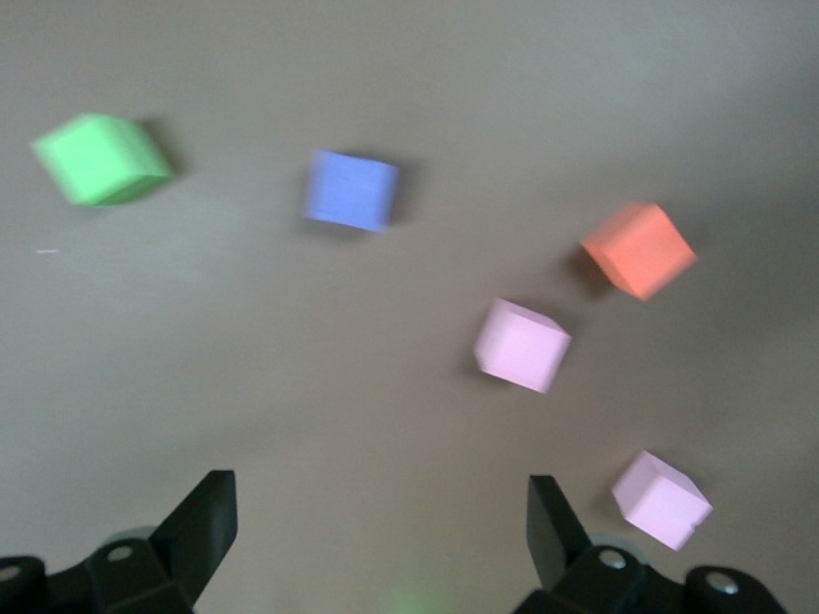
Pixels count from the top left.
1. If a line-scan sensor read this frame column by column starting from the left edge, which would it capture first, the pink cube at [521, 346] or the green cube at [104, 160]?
The green cube
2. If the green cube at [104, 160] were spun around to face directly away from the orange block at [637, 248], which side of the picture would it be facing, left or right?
Left
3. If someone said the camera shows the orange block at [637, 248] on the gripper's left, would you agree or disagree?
Disagree
